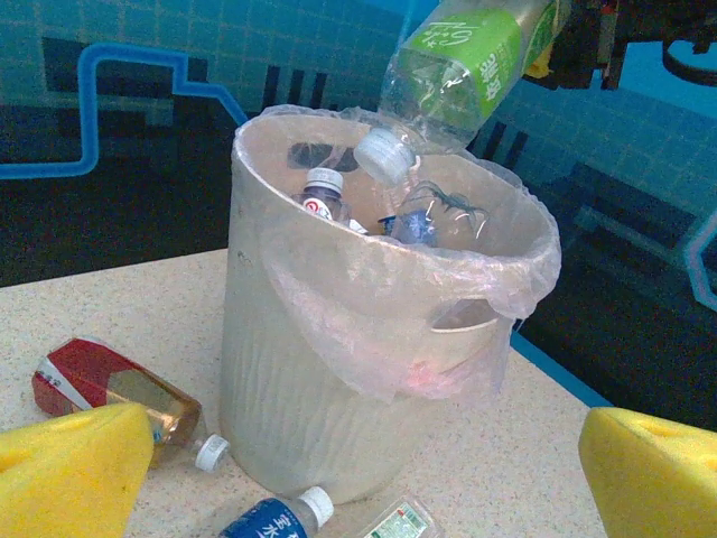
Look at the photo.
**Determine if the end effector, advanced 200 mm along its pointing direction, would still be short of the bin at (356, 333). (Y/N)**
N.

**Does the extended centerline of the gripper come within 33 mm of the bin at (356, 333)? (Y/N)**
N.

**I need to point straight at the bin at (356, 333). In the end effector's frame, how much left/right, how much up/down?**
5 mm to the left, 82 mm down.

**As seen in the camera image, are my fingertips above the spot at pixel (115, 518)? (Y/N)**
Y.

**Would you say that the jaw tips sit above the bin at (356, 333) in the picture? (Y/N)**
N.

